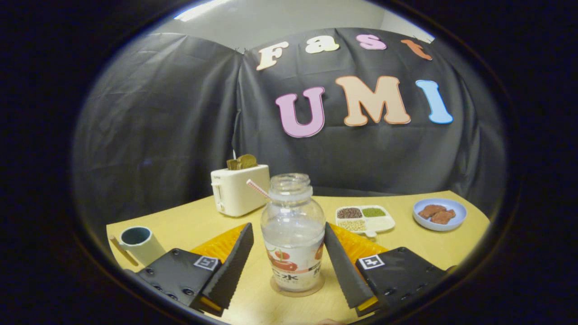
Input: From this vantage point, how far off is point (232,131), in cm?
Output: 106.3 centimetres
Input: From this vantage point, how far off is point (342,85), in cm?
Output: 61.8 centimetres
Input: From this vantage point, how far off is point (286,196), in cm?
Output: 11.5 centimetres
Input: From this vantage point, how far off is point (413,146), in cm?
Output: 50.2 centimetres
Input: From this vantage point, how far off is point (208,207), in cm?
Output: 48.3 centimetres
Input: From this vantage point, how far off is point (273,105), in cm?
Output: 86.9 centimetres
